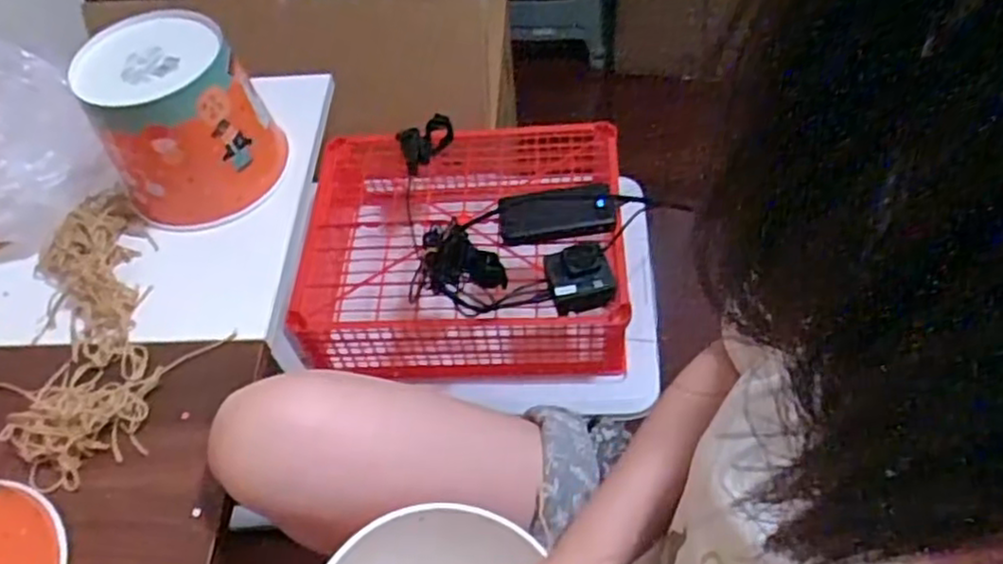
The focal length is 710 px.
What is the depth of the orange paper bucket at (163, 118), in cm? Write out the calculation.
Opposite edges: (125, 18), (235, 215)
Real span ≈ 20.9 cm
Span in pixels = √((235 - 125)² + (215 - 18)²) = 226 px
Depth = focal length × real span / span in pixels = 710 × 20.9 / 226 = 65.7 cm
